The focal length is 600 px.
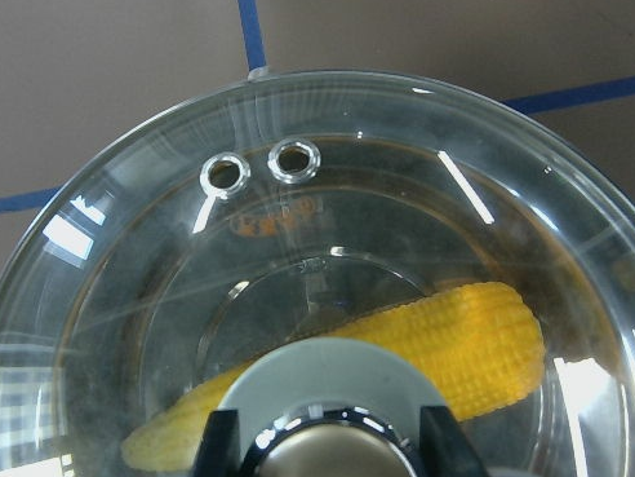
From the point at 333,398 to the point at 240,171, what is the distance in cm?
11.0

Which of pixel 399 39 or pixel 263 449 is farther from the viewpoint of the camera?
pixel 399 39

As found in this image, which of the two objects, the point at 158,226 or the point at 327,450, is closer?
the point at 327,450

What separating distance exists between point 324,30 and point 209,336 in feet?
0.602

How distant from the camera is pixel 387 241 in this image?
0.876 feet

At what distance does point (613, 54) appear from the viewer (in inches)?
12.98

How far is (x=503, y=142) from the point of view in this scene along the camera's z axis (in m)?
0.206

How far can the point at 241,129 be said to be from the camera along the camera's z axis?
0.218m

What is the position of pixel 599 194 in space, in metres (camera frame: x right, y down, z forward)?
(0.091, -0.014, 0.196)

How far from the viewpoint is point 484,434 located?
0.245 m

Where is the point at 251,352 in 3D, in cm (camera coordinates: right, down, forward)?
(-3.2, 5.4, 28.5)

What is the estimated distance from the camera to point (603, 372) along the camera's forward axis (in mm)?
209

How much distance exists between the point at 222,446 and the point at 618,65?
0.303 meters

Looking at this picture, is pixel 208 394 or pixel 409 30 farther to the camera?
pixel 409 30

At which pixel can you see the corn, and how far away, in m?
(448, 348), 0.232 m

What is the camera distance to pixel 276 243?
0.269 m

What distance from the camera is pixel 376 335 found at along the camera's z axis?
9.41 inches

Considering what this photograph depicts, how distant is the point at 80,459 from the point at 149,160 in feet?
0.380

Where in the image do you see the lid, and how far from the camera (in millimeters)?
(125, 296), 237 millimeters
